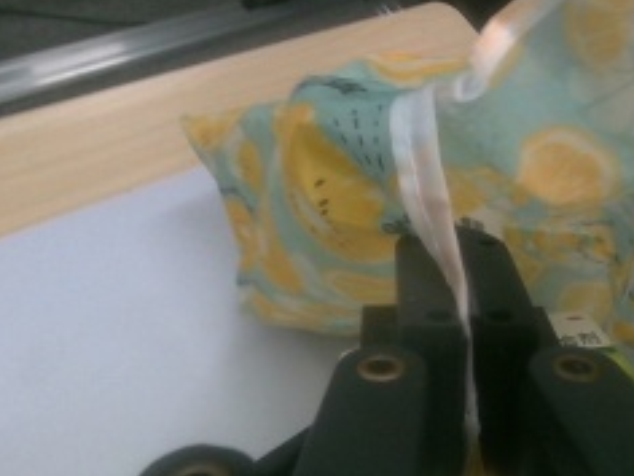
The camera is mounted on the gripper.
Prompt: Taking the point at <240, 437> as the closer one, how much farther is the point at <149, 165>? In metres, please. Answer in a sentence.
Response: The depth offset of the point at <149, 165> relative to the point at <240, 437> is 0.09 m.

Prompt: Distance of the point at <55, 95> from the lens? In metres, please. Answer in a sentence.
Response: The point at <55, 95> appears at a camera distance of 1.26 m.

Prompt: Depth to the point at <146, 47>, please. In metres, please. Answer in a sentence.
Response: In this image, the depth of the point at <146, 47> is roughly 1.35 m.

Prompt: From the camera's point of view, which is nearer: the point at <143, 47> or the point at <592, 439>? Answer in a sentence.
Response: Of the point at <143, 47> and the point at <592, 439>, the shallower in depth is the point at <592, 439>.

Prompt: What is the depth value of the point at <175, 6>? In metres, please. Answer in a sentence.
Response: From the viewpoint of this photo, the point at <175, 6> is 1.44 m away.

